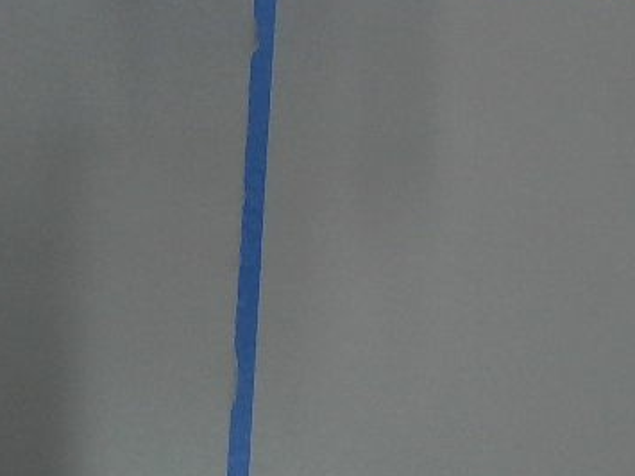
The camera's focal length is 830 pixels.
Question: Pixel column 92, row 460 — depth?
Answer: 14.0 in

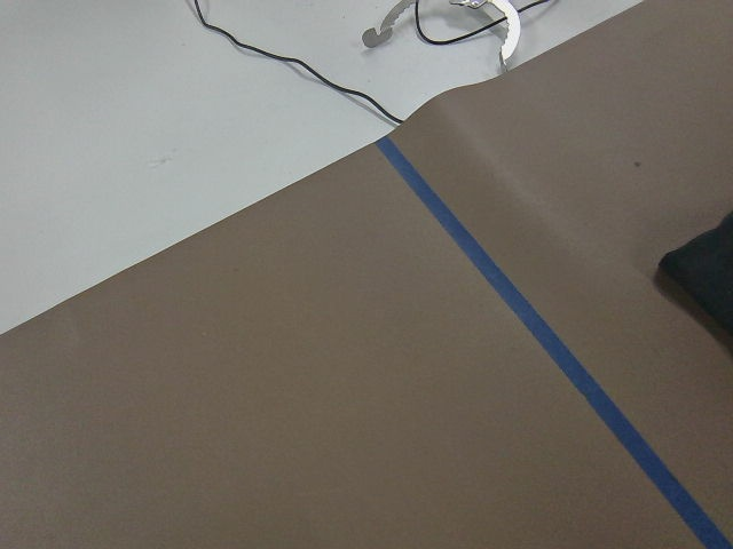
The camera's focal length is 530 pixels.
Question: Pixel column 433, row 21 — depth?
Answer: 23.3 in

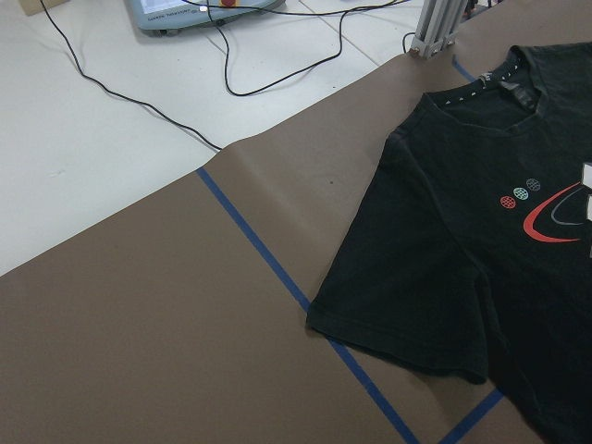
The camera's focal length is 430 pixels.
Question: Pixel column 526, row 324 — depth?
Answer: 17.5 in

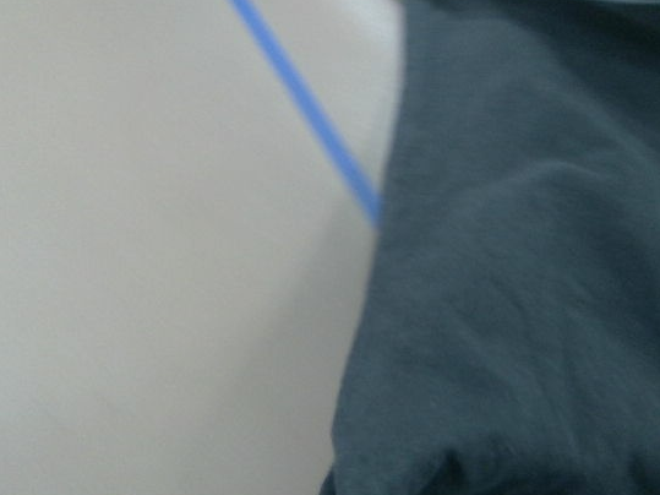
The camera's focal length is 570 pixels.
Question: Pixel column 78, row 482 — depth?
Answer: 8.6 in

